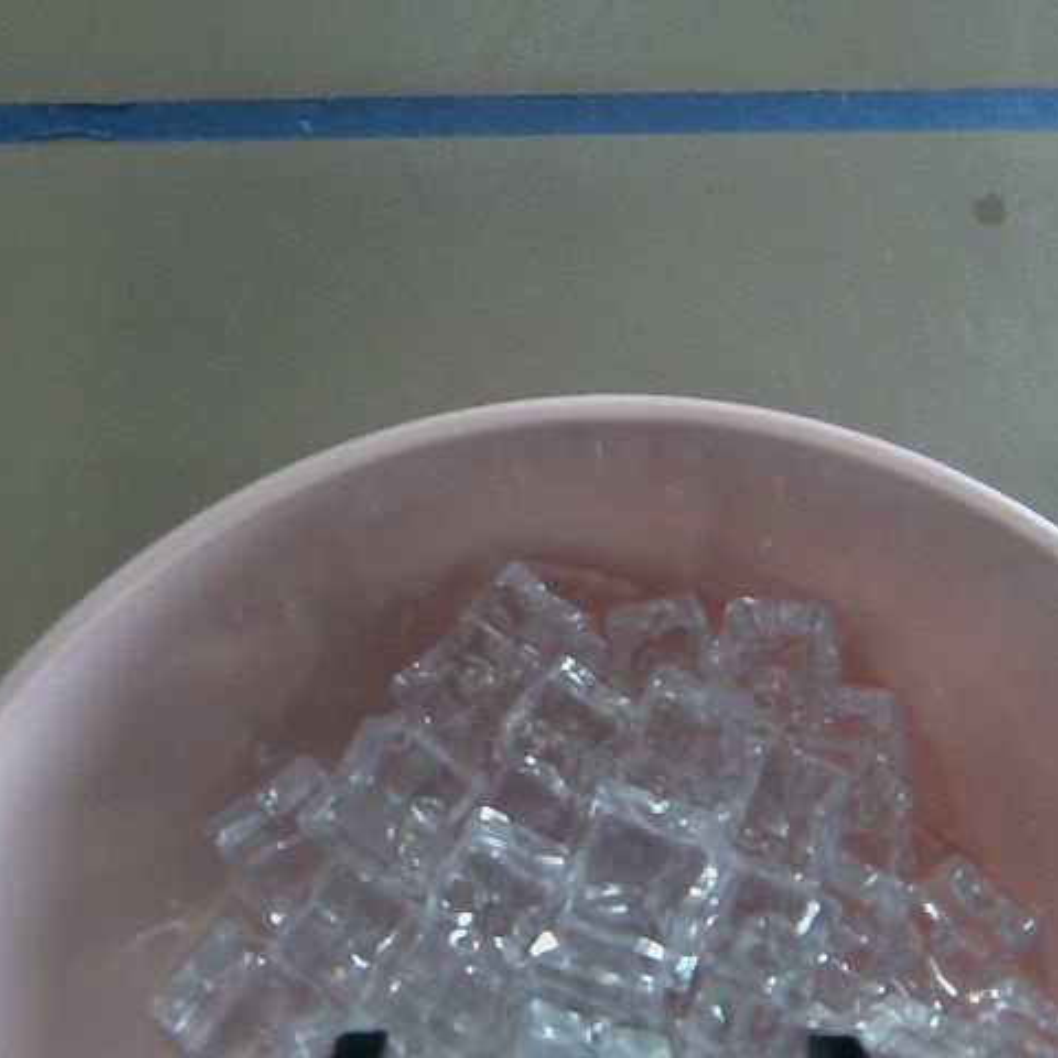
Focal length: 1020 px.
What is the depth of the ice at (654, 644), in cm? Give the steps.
Actual span ≈ 1.9 cm
Edges: (610, 652), (710, 635)
Span in pixels = √((710 − 610)² + (652 − 635)²) = 101 px
Distance from the camera = focal length × actual span ÷ span in pixels = 1020 × 1.9 ÷ 101 = 19.2 cm
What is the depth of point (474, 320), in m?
0.239
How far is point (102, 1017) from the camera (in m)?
0.177
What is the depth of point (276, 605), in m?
0.156
